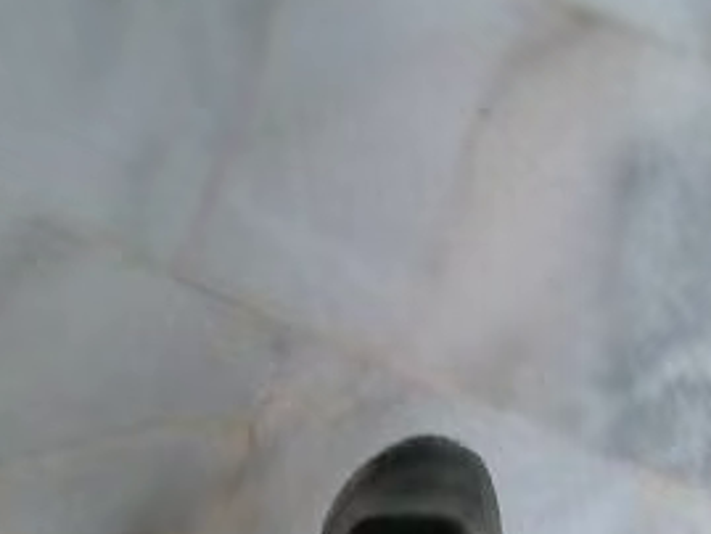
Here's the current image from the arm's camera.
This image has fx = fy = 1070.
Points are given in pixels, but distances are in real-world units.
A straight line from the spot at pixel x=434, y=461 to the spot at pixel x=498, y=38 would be 24 inches long.
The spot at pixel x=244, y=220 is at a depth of 27 inches.
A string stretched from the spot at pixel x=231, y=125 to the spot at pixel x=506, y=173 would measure 7 inches.
